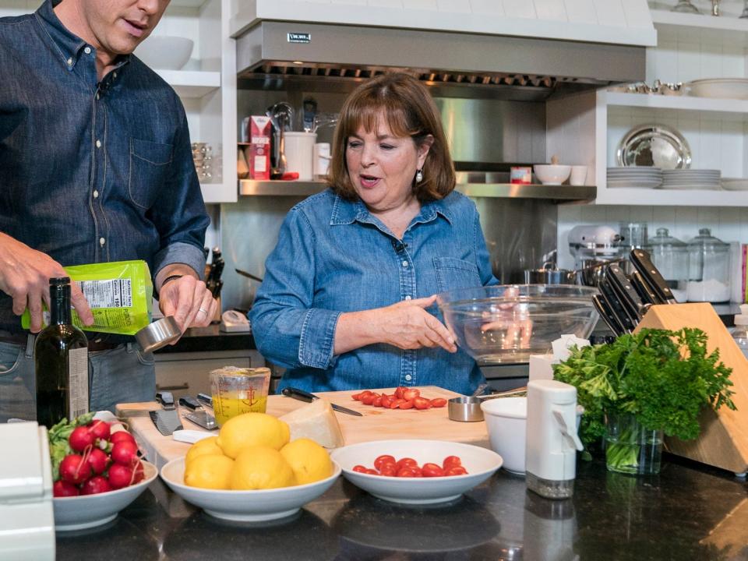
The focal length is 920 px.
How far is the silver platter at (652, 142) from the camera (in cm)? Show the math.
Opposite edges: (617, 149), (691, 154)
Actual size ≈ 35.1 cm
Size in the image = √((691 − 617)² + (154 − 149)²) = 74 px
Distance = focal length × actual size ÷ size in the image = 920 × 35.1 ÷ 74 = 436.4 cm
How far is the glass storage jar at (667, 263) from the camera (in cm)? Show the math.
Opposite edges: (649, 238), (686, 299)
Actual size ≈ 33.7 cm
Size in the image = √((686 − 649)² + (299 − 238)²) = 71 px
Distance = focal length × actual size ÷ size in the image = 920 × 33.7 ÷ 71 = 436.7 cm
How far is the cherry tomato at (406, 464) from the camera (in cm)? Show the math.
Opposite edges: (396, 464), (417, 462)
Actual size ≈ 2.8 cm
Size in the image = √((417 − 396)² + (464 − 462)²) = 21 px
Distance = focal length × actual size ÷ size in the image = 920 × 2.8 ÷ 21 = 122.7 cm
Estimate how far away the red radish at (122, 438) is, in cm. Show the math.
Opposite edges: (109, 439), (134, 437)
Actual size ≈ 3.1 cm
Size in the image = √((134 − 109)² + (439 − 437)²) = 25 px
Distance = focal length × actual size ÷ size in the image = 920 × 3.1 ÷ 25 = 114.1 cm
